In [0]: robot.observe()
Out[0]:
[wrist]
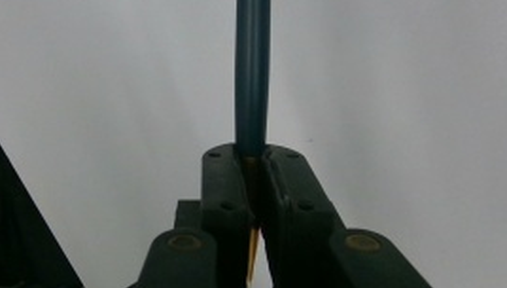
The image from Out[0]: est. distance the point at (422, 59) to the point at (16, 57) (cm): 17.5
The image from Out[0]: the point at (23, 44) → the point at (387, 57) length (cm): 15.7
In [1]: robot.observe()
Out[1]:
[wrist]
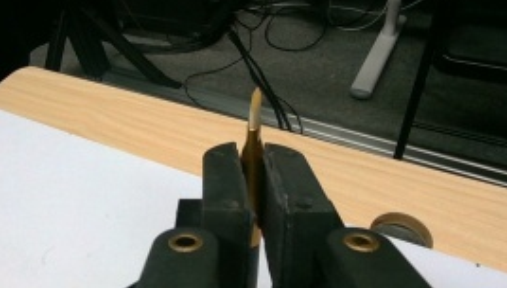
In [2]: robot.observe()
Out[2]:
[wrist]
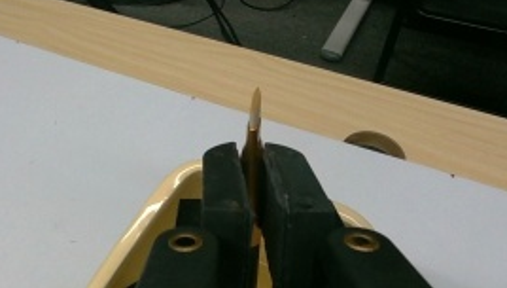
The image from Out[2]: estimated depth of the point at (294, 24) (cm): 154.1
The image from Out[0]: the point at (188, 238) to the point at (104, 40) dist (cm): 13.2
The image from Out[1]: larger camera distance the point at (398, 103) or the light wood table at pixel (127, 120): point at (398, 103)
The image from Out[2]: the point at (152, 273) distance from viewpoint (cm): 6.1
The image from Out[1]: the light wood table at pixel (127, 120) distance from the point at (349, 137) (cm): 94.0
